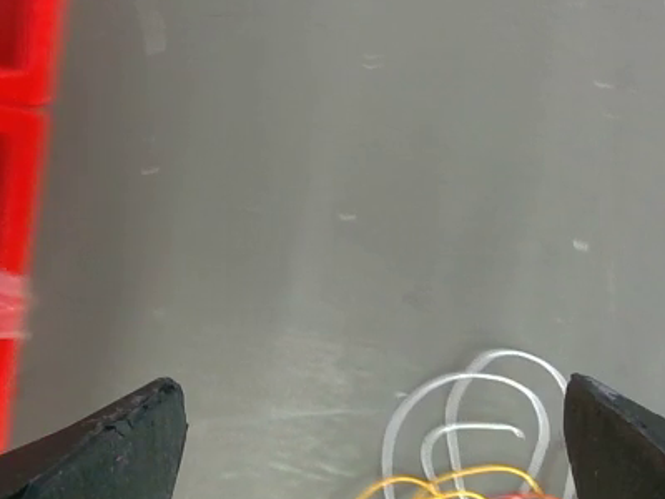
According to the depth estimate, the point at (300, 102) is 35 centimeters from the camera.
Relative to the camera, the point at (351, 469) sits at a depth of 36 centimeters.
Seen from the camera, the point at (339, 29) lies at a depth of 35 centimeters.
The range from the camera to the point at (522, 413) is 40 centimeters.
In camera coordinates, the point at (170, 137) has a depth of 32 centimeters.
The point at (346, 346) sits 36 centimeters from the camera.
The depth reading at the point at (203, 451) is 33 centimeters.
